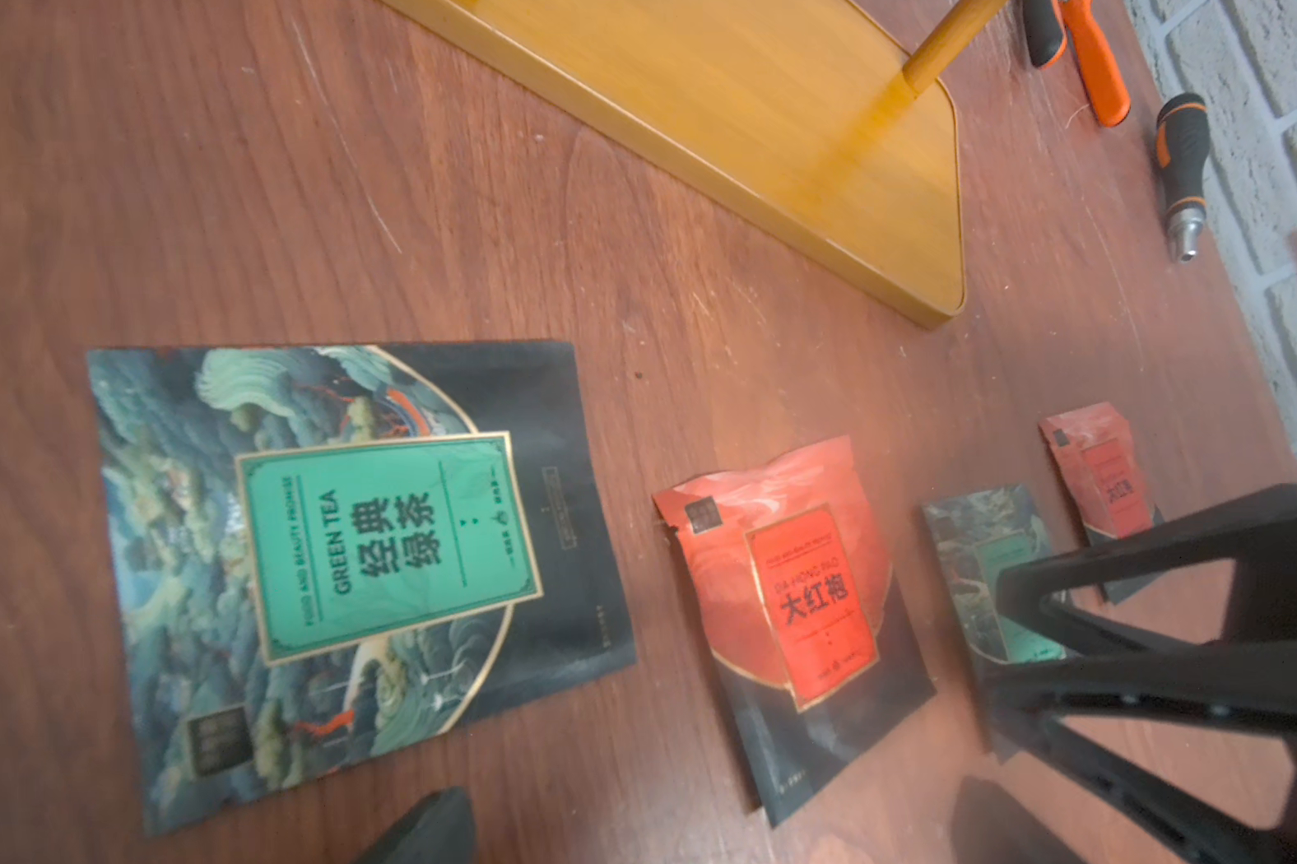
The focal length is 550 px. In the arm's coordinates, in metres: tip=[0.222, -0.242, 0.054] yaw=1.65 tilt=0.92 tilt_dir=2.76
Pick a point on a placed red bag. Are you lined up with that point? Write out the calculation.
Placed red bag: at (781, 540)
Going straight down, the gripper lands at: (623, 773)
Error right in the picture: about 0.047 m
Error up in the picture: about 0.058 m
Picture right, in the arm's axes = (cos(yaw), sin(yaw)) = (cos(1.65), sin(1.65)) = (-0.079, 0.997)
Picture up, in the arm's axes = (-sin(yaw), cos(yaw)) = (-0.997, -0.079)
Move = error right * picture right + error up * picture up = 0.047 * (-0.079, 0.997) + 0.058 * (-0.997, -0.079) = (-0.062, 0.042) m
Goal = tip + move = (0.222, -0.242) + (-0.062, 0.042) = (0.160, -0.200) m
Distance to move = sqrt((-0.062)^2 + 0.042^2) = 0.075 m
Lined up (within 0.02 m)? 0.075 >= 0.02, so no
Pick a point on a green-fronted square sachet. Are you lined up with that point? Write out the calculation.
Green-fronted square sachet: at (386, 529)
Going straight down, the gripper lands at: (623, 773)
Error right in the picture: about -0.057 m
Error up in the picture: about 0.047 m
Picture right, in the arm's axes = (cos(yaw), sin(yaw)) = (cos(1.65), sin(1.65)) = (-0.079, 0.997)
Picture up, in the arm's axes = (-sin(yaw), cos(yaw)) = (-0.997, -0.079)
Move = error right * picture right + error up * picture up = -0.057 * (-0.079, 0.997) + 0.047 * (-0.997, -0.079) = (-0.042, -0.061) m
Goal = tip + move = (0.222, -0.242) + (-0.042, -0.061) = (0.180, -0.303) m
Distance to move = sqrt((-0.042)^2 + (-0.061)^2) = 0.074 m
Lined up (within 0.02 m)? 0.074 >= 0.02, so no
